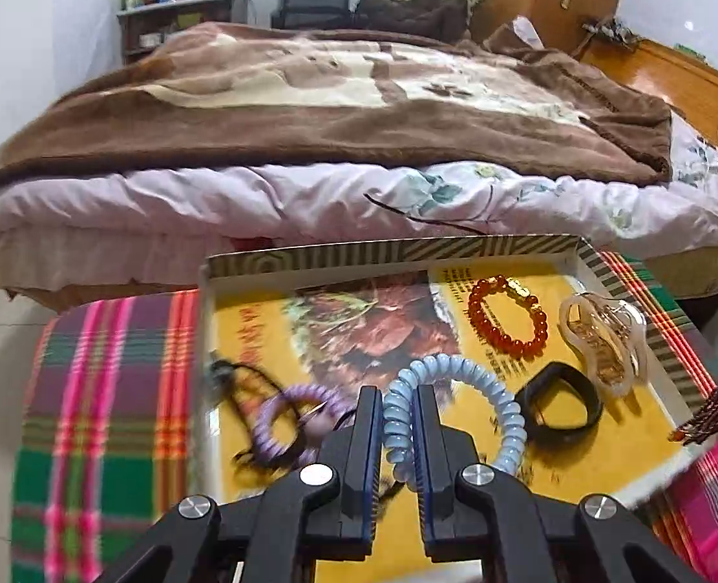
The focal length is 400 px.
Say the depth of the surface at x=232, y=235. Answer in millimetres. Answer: approximately 521 millimetres
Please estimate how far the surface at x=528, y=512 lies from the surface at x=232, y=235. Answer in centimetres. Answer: approximately 52 centimetres
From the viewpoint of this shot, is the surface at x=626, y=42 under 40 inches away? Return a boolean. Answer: false
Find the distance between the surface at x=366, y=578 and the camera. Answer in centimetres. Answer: approximately 16 centimetres
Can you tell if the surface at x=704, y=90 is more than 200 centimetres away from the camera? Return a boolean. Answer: false
